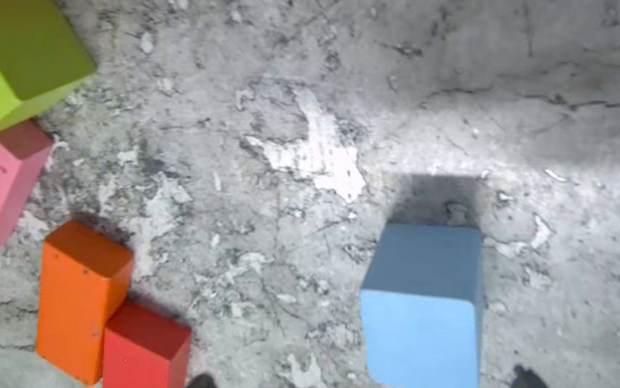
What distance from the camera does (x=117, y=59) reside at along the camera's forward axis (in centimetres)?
16.5

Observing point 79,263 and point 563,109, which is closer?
point 563,109

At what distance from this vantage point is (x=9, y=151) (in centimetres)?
18.2

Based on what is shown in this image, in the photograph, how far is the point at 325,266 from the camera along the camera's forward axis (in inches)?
6.74

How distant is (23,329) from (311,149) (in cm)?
18.0

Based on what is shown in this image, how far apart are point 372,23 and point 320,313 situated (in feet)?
0.325

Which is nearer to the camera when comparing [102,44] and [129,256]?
[102,44]

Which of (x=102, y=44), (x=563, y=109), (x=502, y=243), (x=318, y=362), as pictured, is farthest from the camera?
(x=318, y=362)

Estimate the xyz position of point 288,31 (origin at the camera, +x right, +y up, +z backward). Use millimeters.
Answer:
(-6, 44, -138)

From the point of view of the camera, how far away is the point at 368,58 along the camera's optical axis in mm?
133

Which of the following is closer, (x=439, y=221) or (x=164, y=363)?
(x=439, y=221)

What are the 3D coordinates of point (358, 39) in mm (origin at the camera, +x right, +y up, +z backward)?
(14, 40, -131)

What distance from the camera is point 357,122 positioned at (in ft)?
0.468

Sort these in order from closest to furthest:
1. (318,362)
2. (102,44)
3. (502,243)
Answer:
(502,243) < (102,44) < (318,362)

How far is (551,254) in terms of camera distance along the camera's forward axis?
0.453ft

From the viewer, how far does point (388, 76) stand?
0.436 feet

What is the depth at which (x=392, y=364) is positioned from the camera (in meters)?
0.137

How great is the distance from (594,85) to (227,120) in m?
0.108

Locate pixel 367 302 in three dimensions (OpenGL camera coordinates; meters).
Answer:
(0.016, -0.025, -0.131)

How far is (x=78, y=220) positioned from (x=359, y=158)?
4.78 inches

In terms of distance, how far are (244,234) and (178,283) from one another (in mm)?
40

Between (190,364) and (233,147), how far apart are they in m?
0.100

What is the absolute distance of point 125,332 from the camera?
0.205 metres
